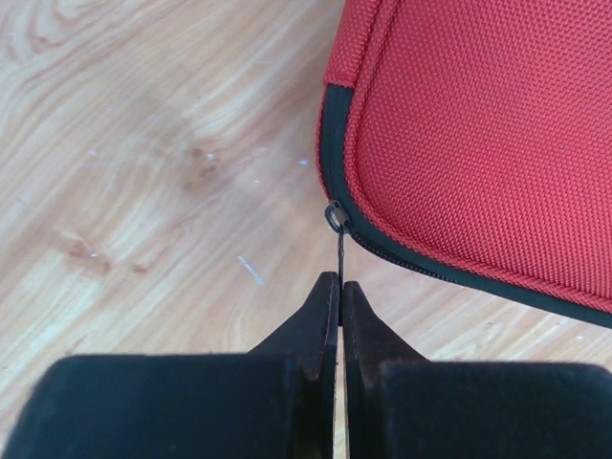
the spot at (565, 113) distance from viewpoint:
4 in
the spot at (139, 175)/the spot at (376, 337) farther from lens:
the spot at (139, 175)
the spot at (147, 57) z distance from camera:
9 in
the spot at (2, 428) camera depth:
11 in
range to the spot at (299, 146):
9 in
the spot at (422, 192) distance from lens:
4 in
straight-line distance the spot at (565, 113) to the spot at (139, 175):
8 in
